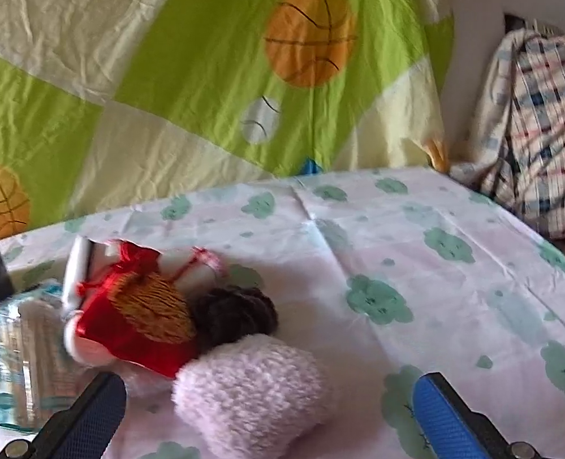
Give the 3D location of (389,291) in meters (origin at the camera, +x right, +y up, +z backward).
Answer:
(0.086, -0.048, -0.266)

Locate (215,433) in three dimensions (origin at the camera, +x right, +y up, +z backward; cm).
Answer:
(-3.1, -9.3, -13.8)

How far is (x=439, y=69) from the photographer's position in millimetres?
460

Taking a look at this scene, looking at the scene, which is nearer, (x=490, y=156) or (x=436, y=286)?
(x=436, y=286)

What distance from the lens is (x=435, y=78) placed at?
1.516ft

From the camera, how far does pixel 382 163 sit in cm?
54.6

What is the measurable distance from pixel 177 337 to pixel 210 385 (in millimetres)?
41

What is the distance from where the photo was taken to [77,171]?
46.5cm

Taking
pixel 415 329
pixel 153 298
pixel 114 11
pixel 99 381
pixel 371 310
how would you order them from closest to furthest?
pixel 99 381
pixel 153 298
pixel 415 329
pixel 371 310
pixel 114 11

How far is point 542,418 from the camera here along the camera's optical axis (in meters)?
0.14

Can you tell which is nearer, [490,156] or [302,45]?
[302,45]

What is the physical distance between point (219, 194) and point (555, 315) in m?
0.44

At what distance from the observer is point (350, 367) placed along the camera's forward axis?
0.20 m

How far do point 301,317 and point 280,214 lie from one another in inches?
7.47

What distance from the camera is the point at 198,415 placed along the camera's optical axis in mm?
148

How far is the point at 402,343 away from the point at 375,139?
0.39 metres

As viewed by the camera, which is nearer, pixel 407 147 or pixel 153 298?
pixel 153 298

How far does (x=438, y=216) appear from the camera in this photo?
0.38 metres

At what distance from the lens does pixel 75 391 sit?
0.16m

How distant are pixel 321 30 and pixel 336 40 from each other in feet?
0.09

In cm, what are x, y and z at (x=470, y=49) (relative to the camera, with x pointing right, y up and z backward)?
(32.4, 32.2, -48.0)

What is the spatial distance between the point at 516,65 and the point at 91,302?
2.171 feet

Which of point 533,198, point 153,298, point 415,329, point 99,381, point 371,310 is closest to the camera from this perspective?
point 99,381
